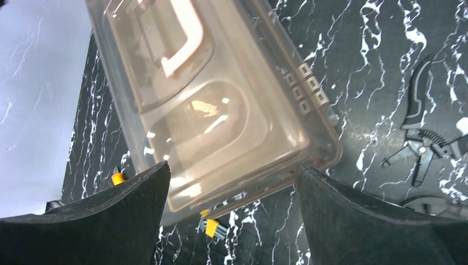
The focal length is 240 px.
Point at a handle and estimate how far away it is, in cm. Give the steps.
Position in the image: (411, 123)
Endpoints: (410, 128), (424, 58)
Size in pixels = √((424 - 410)² + (128 - 58)²) = 71 px
Real size ≈ 9.4 cm
Depth = focal length × real size / size in pixels = 240 × 9.4 / 71 = 31.8 cm
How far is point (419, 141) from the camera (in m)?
0.315
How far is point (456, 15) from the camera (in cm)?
30.9
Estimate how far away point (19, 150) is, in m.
0.641
